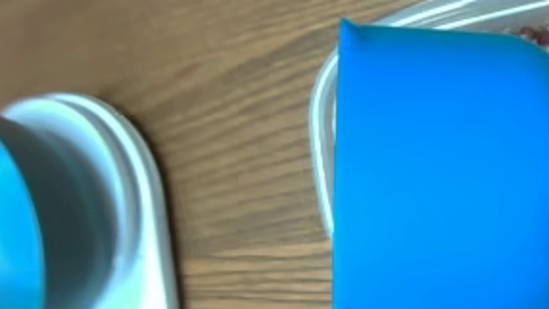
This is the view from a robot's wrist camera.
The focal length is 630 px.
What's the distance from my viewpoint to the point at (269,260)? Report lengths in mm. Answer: 377 millimeters
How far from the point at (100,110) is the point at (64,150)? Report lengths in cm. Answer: 4 centimeters
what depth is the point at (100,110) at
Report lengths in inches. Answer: 16 inches
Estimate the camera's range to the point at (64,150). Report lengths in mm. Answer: 385 millimeters
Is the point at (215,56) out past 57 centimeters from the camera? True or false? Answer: false
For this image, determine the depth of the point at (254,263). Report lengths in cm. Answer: 38 centimeters
